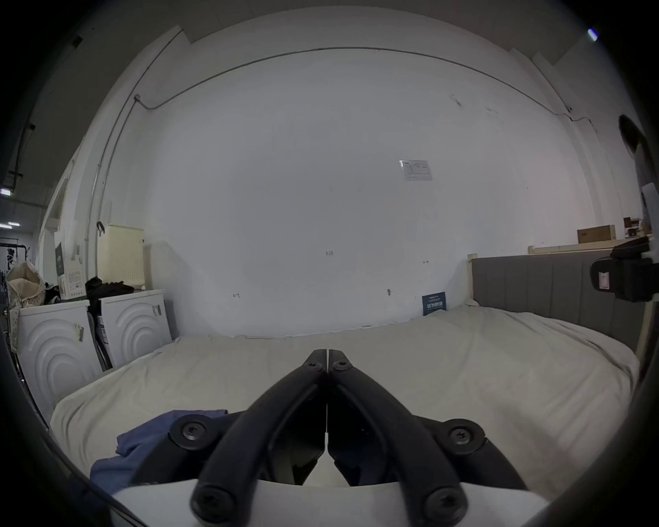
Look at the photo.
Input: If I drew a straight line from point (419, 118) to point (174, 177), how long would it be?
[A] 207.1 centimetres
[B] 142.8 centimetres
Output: [A] 207.1 centimetres
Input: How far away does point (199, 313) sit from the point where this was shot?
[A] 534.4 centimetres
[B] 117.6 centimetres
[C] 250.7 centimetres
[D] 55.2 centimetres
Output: [B] 117.6 centimetres
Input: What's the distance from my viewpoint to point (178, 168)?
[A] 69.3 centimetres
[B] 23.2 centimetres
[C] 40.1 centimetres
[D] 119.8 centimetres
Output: [D] 119.8 centimetres
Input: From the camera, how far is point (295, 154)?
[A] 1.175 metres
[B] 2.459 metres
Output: [A] 1.175 metres
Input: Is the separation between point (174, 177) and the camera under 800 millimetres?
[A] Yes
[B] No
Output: [B] No
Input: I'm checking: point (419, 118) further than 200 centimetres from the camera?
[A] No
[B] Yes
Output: [A] No
